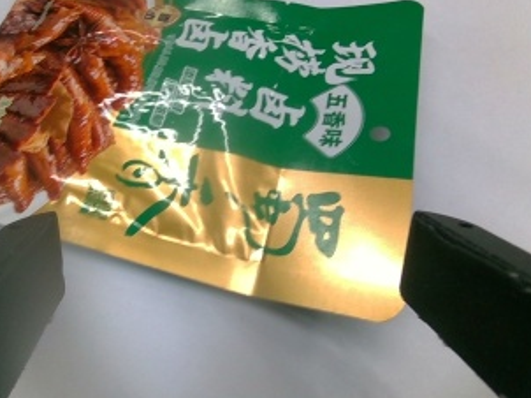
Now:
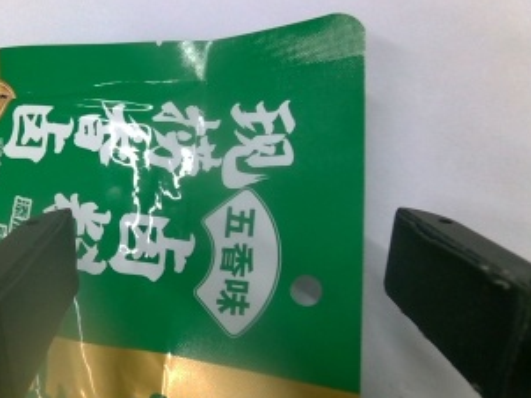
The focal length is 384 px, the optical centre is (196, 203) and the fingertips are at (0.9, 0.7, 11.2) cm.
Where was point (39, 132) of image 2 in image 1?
[203, 35]
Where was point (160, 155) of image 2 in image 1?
[285, 61]
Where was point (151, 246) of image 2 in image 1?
[276, 108]
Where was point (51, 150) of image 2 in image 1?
[211, 46]
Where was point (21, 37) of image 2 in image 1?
out of view
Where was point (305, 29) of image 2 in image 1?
[386, 6]
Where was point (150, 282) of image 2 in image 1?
[273, 128]
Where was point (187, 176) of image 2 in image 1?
[300, 76]
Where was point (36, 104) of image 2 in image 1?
[201, 20]
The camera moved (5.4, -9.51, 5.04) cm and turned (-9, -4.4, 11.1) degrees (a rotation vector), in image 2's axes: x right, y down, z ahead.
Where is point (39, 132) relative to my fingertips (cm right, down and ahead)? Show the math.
Same point in image 1: (203, 35)
Lens distortion: small
Without the rotation = (203, 35) rotated by (9, 4.4, -11.1) degrees = (193, -44)
Parallax in y = -44 - 132 = -176 px
Pixels from centre = -44 - 203 = -247 px
Depth = (focal length * move down - pixels from centre * move ahead) / parallax = (384 * (-9.51) - (-247) * 5.04) / (-176) = (-3651.84 - (-1244.88)) / (-176) = -2406.96 / (-176) = 13.7 cm
Right of the camera = (x - centre x) * depth / focal length = (39 - 196) * 13.7 / 384 = -5.6 cm
Down from the camera = (y - centre y) * depth / focal length = (132 - 203) * 13.7 / 384 = -2.5 cm
Offset = (right, down, depth) - fingertips = (-5.6, -2.5, 13.7) - (0.9, 0.7, 11.2) = (-6.5, -3.2, 2.5) cm
Is that point where the fingertips would close? no
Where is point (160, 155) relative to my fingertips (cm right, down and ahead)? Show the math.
Same point in image 1: (285, 61)
Lens distortion: small
Without the rotation = (285, 61) rotated by (9, 4.4, -11.1) degrees = (287, -35)
Parallax in y = -35 - 155 = -190 px
Pixels from centre = -35 - 203 = -238 px
Depth = (focal length * move down - pixels from centre * move ahead) / parallax = (384 * (-9.51) - (-238) * 5.04) / (-190) = (-3651.84 - (-1199.52)) / (-190) = -2452.32 / (-190) = 12.9 cm
Right of the camera = (x - centre x) * depth / focal length = (160 - 196) * 12.9 / 384 = -1.2 cm
Down from the camera = (y - centre y) * depth / focal length = (155 - 203) * 12.9 / 384 = -1.6 cm
Offset = (right, down, depth) - fingertips = (-1.2, -1.6, 12.9) - (0.9, 0.7, 11.2) = (-2.1, -2.3, 1.7) cm
Is that point where the fingertips would close? no
